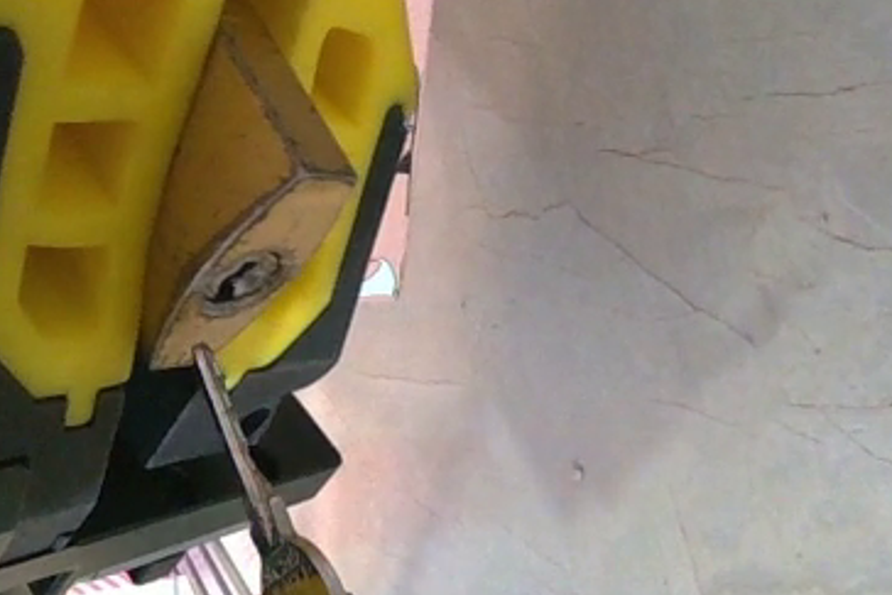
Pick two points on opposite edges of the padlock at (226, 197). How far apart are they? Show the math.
Real size ≈ 1.5 cm
Opposite edges: (169, 178), (327, 232)
Size in the image = √((327 − 169)² + (232 − 178)²) = 167 px
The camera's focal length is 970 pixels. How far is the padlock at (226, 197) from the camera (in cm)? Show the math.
Distance from the camera = focal length × real size ÷ size in the image = 970 × 1.5 ÷ 167 = 8.7 cm
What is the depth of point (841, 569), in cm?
15.3
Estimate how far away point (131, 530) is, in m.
0.111
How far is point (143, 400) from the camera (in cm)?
10.6
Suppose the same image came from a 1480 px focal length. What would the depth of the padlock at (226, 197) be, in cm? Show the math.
Distance from the camera = focal length × real size ÷ size in the image = 1480 × 1.5 ÷ 167 = 13.3 cm
